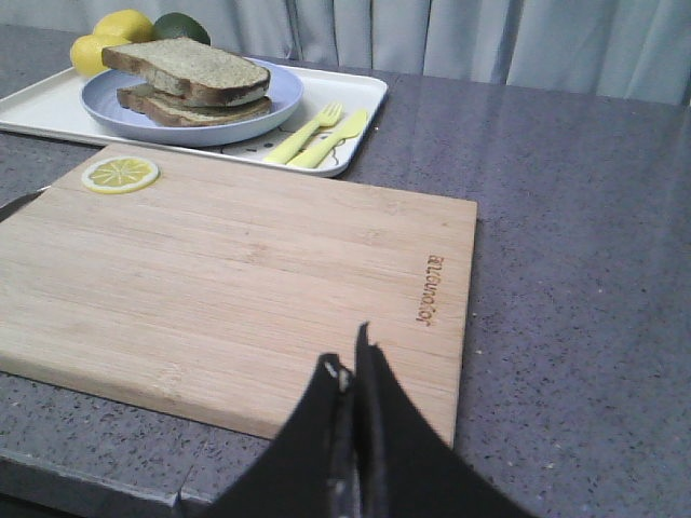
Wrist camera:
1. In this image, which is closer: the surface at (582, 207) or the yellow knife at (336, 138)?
surface at (582, 207)
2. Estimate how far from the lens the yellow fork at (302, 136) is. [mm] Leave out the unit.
533
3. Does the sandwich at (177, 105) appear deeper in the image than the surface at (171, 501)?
Yep
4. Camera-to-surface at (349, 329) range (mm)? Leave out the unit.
306
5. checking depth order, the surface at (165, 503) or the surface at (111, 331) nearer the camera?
surface at (165, 503)
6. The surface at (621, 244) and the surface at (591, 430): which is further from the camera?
surface at (621, 244)
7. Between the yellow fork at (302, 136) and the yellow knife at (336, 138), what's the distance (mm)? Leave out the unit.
35
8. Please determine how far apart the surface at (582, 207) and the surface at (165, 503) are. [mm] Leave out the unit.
394
